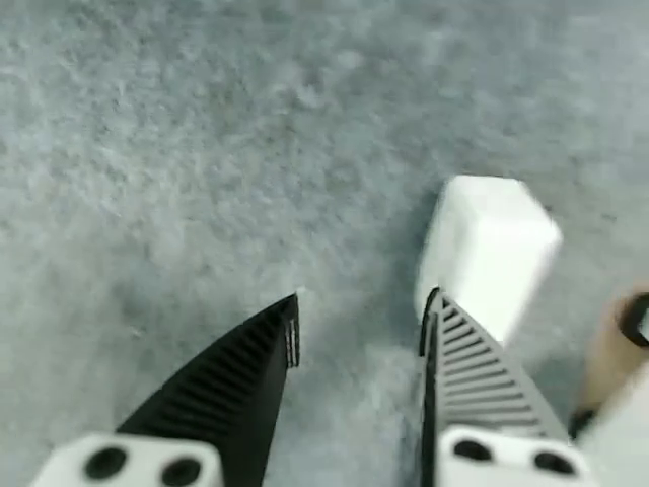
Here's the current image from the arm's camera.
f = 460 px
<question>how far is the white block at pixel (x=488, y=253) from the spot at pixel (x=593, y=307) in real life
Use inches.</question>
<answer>2.6 inches</answer>
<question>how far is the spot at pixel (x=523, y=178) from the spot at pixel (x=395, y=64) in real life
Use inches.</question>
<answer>2.0 inches</answer>
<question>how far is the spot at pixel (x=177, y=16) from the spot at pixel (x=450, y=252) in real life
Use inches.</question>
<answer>3.8 inches</answer>
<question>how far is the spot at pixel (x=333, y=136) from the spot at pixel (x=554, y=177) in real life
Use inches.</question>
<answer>2.6 inches</answer>
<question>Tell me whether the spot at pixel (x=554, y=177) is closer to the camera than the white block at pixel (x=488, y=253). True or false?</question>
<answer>false</answer>
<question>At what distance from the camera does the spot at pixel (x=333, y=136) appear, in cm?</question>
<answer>13.4 centimeters</answer>
